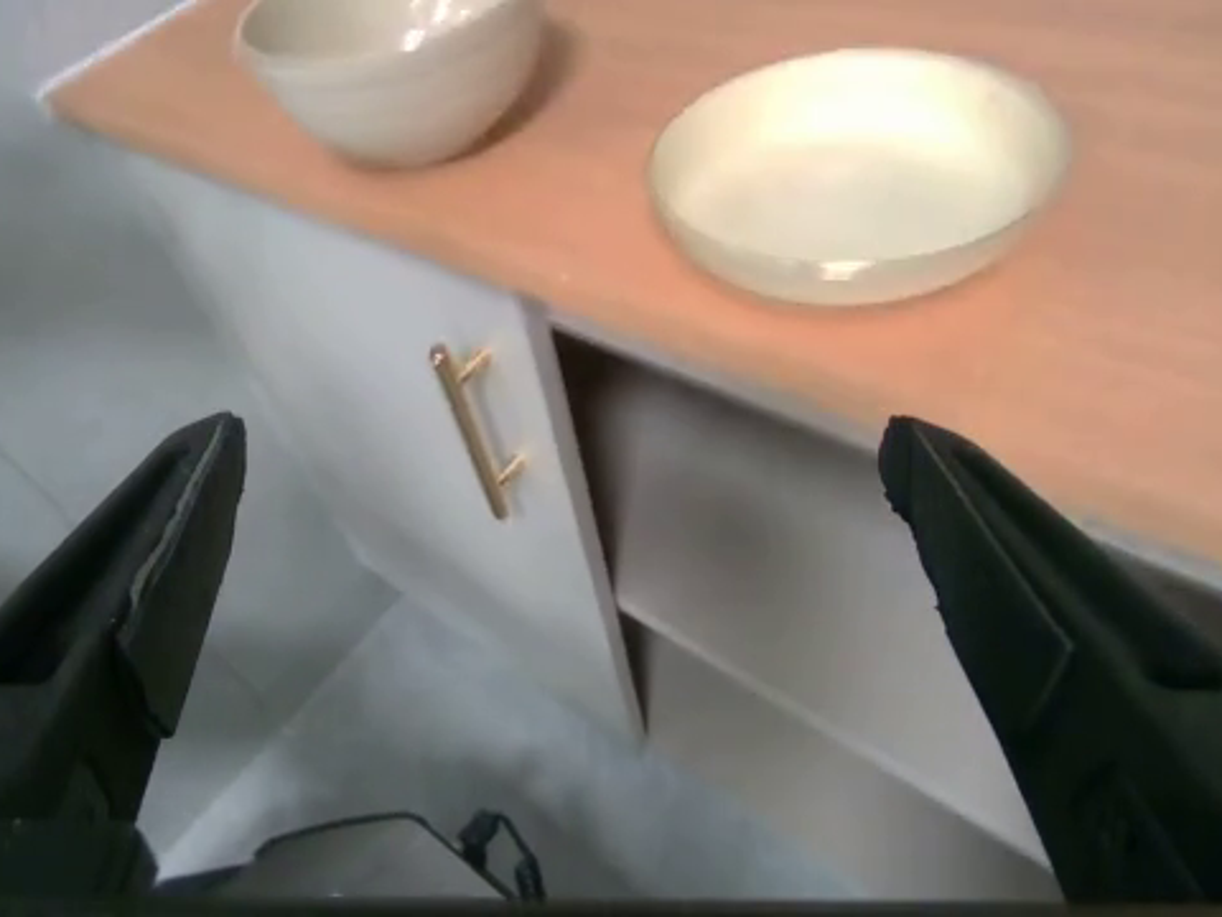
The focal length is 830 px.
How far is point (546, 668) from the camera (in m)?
0.89
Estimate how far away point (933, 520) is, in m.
0.11
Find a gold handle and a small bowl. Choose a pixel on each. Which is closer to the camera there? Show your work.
Gold handle: pixel (451, 373), depth ≈ 44.2 cm
Small bowl: pixel (395, 75), depth ≈ 33.0 cm
Comparison: 33.0 < 44.2
Closer to the camera: small bowl
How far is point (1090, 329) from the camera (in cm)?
25.8
